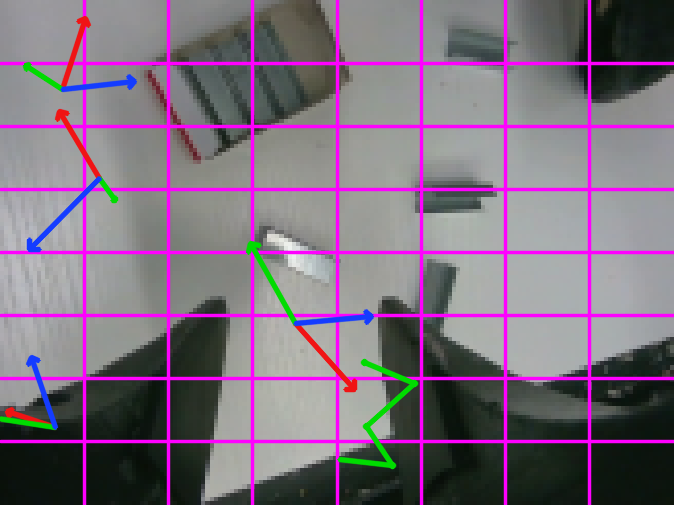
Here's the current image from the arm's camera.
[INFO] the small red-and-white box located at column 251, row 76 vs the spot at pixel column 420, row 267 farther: The spot at pixel column 420, row 267.
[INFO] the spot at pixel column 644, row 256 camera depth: 29.8 cm.
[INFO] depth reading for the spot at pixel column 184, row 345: 10.0 cm.
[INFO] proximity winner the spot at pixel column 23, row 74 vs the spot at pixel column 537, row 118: The spot at pixel column 23, row 74.
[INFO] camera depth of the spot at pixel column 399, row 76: 21.7 cm.
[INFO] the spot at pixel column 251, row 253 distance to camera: 20.0 cm.
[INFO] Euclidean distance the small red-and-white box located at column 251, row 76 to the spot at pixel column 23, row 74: 8.2 cm.
